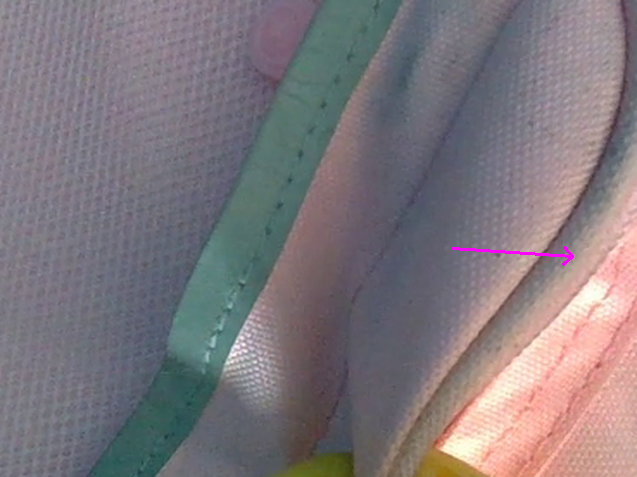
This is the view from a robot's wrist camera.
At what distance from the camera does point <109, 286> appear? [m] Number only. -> 0.128
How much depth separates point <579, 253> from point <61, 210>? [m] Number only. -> 0.050
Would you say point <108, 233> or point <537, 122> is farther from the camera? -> point <108, 233>
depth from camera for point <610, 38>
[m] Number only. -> 0.089
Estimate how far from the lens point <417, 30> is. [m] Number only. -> 0.110
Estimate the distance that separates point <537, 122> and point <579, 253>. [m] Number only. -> 0.018
